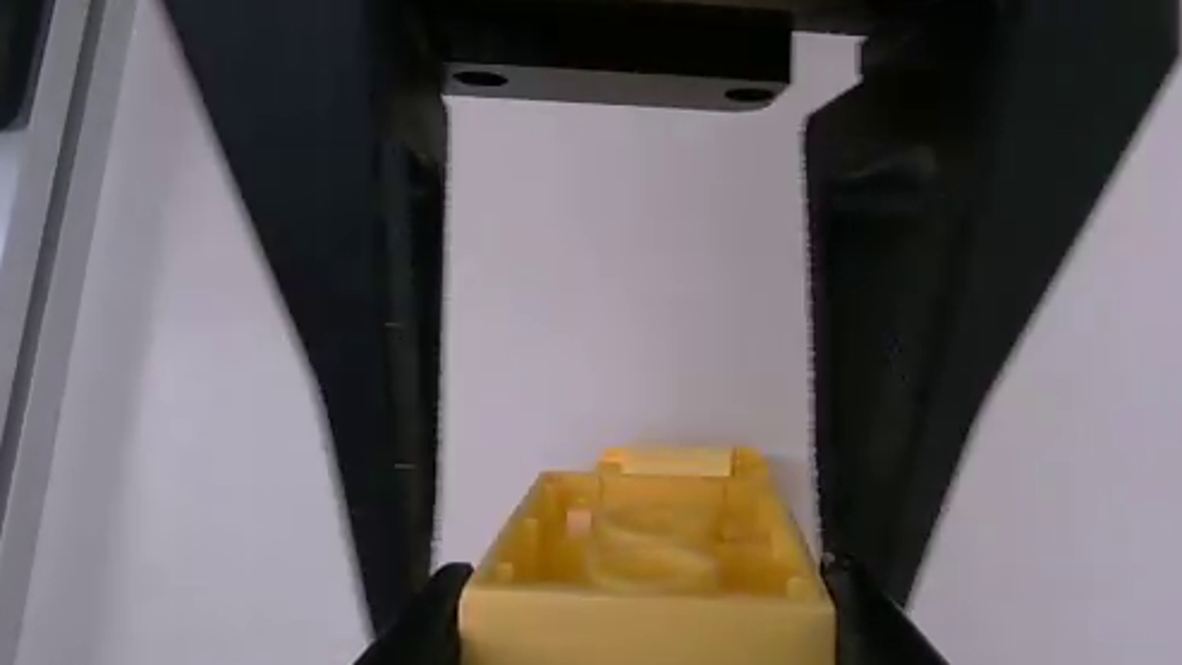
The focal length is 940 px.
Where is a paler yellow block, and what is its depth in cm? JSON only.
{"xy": [647, 615], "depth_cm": 7.8}
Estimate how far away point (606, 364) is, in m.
0.320
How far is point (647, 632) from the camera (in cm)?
7.8
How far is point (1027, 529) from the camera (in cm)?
28.6
